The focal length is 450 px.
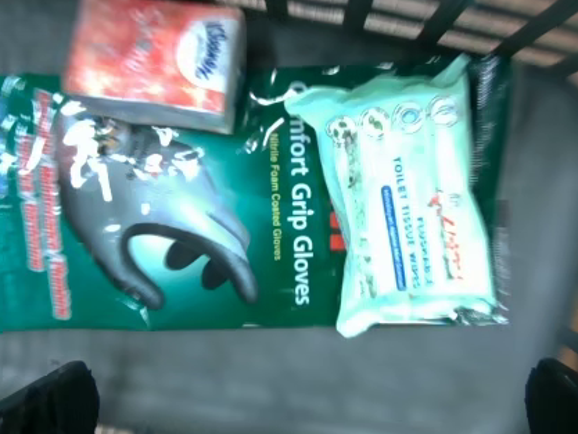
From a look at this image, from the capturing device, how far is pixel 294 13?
8.42 inches

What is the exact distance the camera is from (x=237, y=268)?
23.9cm

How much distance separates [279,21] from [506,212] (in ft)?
0.510

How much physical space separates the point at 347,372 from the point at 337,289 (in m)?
0.053

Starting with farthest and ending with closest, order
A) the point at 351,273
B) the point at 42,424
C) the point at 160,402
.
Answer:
the point at 160,402
the point at 351,273
the point at 42,424

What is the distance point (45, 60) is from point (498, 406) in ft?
1.031

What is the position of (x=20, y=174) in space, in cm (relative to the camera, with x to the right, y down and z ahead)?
(-13.7, -2.2, 23.7)

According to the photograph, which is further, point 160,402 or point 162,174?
point 160,402

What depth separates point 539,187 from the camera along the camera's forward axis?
0.766 feet

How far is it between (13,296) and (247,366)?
13.0 centimetres

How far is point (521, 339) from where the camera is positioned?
0.810 feet

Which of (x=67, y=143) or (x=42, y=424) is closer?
(x=42, y=424)

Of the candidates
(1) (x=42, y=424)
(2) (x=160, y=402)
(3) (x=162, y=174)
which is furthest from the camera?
(2) (x=160, y=402)

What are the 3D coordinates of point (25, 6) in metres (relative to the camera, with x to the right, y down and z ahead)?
(-0.134, -0.108, 0.238)

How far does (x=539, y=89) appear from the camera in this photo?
22.4cm

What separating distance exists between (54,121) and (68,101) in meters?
0.012

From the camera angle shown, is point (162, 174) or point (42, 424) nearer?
point (42, 424)

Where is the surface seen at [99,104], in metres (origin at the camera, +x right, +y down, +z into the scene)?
(-0.086, -0.051, 0.211)

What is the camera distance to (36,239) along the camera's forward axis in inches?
9.46

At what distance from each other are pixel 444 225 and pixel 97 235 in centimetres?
17.4

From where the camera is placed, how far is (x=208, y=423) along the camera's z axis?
9.92 inches

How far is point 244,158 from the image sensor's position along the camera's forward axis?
0.761 feet

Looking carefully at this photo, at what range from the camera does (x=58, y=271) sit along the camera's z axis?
24.2 centimetres
